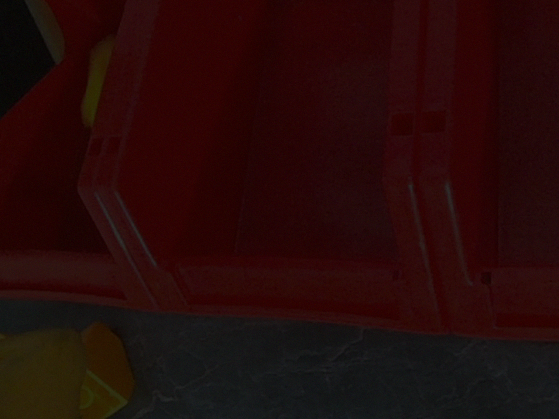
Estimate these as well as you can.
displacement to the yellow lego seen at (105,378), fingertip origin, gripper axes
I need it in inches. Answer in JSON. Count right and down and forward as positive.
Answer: {"right_in": -4.6, "down_in": 5.0, "forward_in": 4.2}
